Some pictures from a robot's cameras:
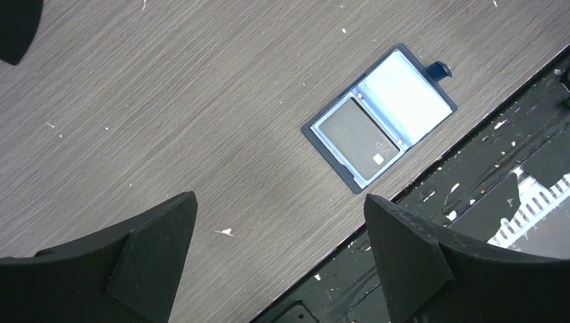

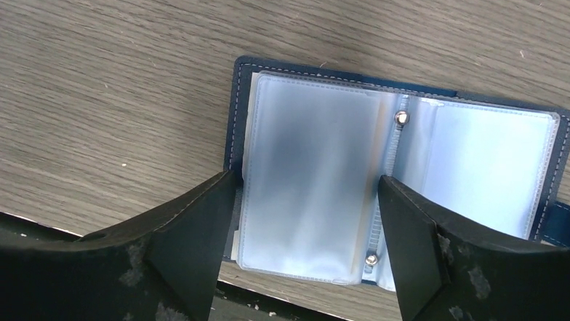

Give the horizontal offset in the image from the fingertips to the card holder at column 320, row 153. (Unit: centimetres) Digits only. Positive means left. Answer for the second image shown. -0.8
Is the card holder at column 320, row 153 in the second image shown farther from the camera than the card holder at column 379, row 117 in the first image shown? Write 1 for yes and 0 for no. 0
